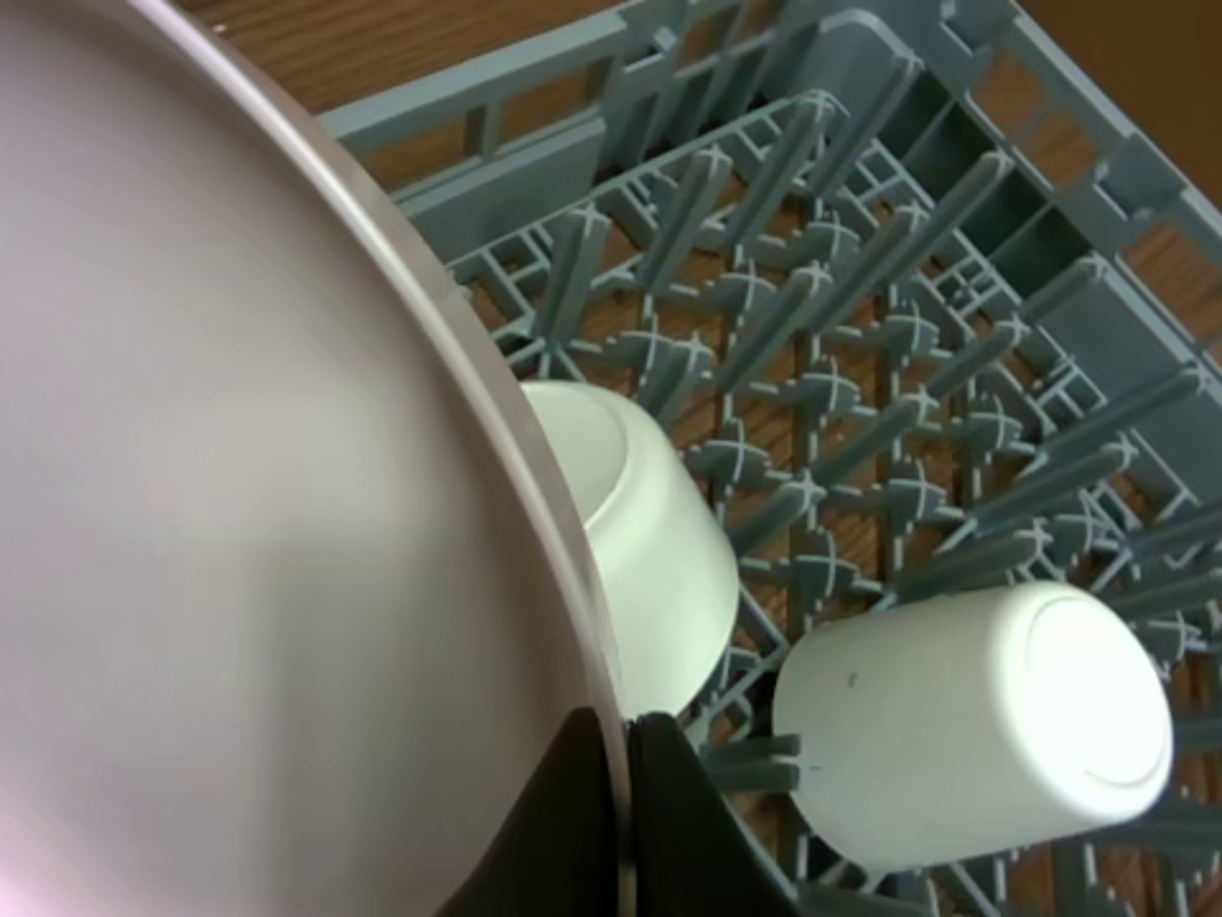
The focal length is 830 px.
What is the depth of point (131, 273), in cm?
9.9
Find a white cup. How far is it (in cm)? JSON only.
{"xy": [973, 709], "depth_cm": 19.7}
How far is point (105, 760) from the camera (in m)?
0.122
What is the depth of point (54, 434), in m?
0.109
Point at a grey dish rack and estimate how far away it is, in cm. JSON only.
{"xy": [681, 225], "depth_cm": 30.6}
